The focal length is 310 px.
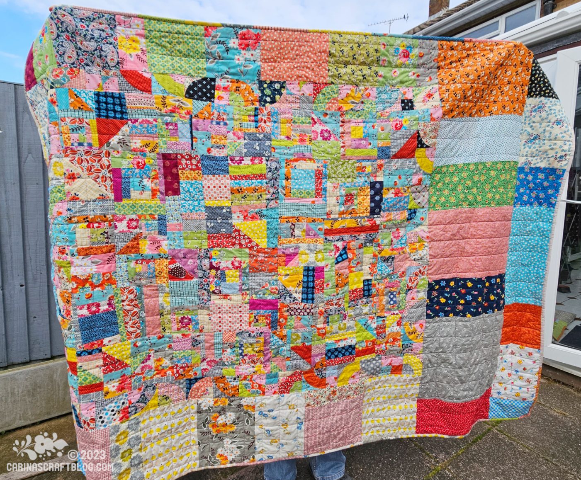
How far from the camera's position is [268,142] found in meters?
1.11

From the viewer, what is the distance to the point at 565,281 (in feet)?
11.7

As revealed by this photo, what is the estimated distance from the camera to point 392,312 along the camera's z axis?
4.23ft

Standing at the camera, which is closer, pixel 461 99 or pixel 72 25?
pixel 72 25

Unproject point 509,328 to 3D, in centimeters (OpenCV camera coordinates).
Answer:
(99, 40, 139)

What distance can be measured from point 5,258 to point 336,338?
1.85 metres

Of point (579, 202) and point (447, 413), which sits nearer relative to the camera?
point (447, 413)

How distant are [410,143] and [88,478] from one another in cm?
166

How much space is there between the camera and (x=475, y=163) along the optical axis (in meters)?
1.25

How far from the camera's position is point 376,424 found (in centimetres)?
133

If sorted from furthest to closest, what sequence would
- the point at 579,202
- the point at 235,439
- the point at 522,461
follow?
the point at 579,202 > the point at 522,461 > the point at 235,439

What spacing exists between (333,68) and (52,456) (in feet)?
7.49

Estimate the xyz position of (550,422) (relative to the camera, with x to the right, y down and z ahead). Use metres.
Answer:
(1.53, 1.07, 1.80)

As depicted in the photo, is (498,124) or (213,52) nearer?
(213,52)

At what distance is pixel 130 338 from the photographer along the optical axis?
1.06m

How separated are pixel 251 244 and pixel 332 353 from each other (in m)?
0.55

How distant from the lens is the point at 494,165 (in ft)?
4.13

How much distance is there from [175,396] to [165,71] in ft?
3.74

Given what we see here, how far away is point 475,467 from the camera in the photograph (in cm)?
150

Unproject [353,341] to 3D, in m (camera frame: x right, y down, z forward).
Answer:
(0.26, 0.42, 1.26)

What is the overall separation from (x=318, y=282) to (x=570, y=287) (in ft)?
13.0

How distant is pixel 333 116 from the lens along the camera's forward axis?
114cm

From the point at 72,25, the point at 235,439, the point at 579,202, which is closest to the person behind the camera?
the point at 72,25
